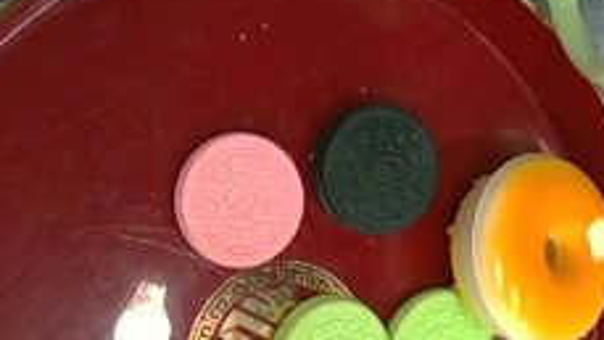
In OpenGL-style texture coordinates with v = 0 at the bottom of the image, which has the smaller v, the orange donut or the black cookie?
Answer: The orange donut
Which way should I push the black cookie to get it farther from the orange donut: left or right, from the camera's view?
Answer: Left
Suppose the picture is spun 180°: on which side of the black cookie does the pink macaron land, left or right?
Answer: Right
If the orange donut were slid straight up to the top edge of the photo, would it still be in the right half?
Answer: Yes
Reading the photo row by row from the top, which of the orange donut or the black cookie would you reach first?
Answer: The black cookie
